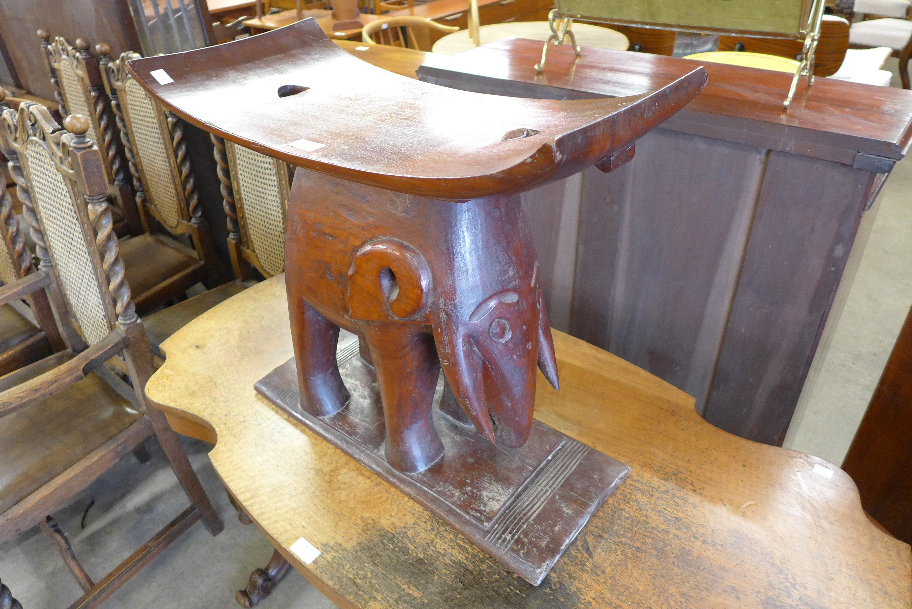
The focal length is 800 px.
Does the elephant carved figure near 417,308 or the carved rectangular base near 471,470 sit farther from the camera?
Answer:
Farther: the carved rectangular base
